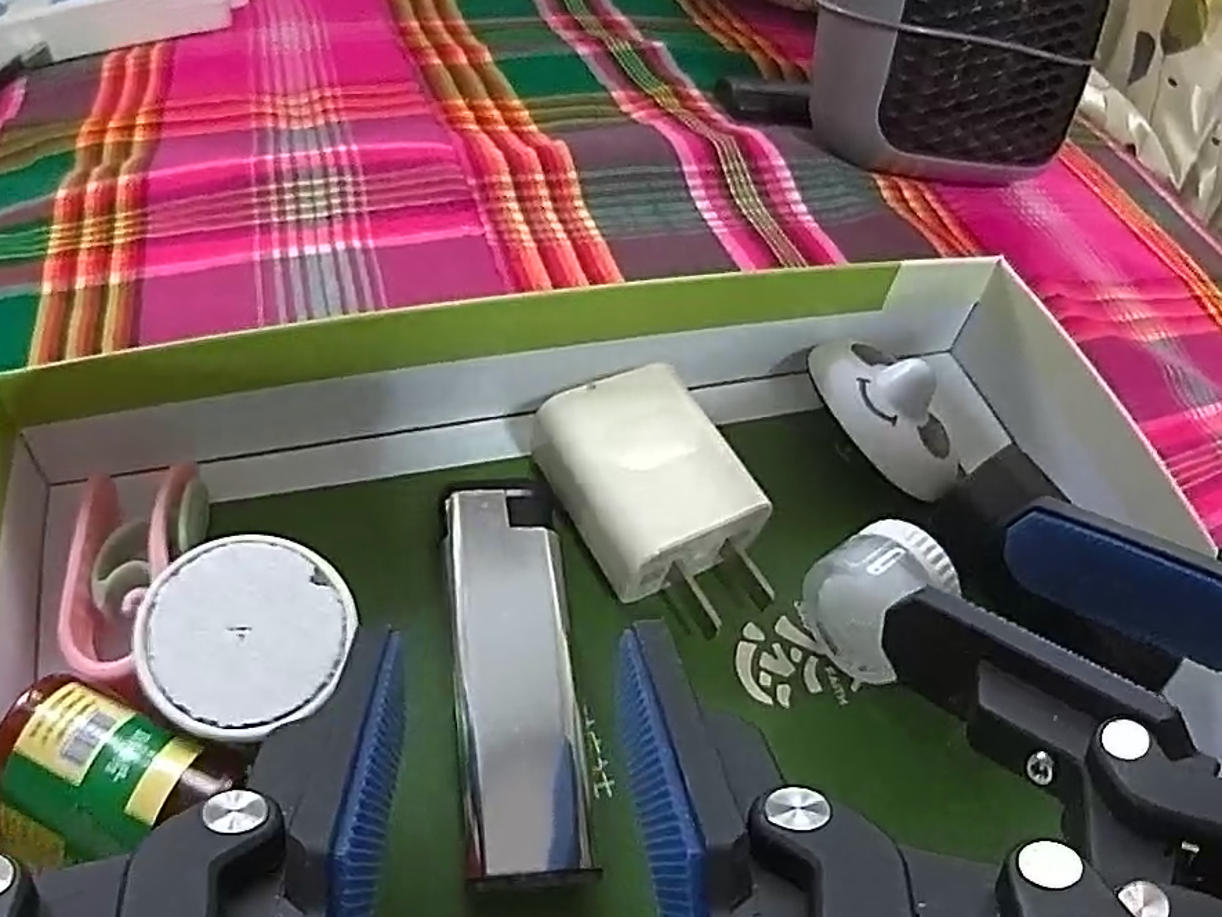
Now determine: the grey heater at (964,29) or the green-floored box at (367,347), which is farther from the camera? Probably the grey heater.
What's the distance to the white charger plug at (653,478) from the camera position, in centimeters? Depth: 16 cm.
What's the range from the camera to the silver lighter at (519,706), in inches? The depth is 5 in.
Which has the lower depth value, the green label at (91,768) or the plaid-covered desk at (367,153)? The green label is the nearer one.
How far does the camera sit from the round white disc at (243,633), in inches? I'd say 5 in.
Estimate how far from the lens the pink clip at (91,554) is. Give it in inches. Around 6 in.
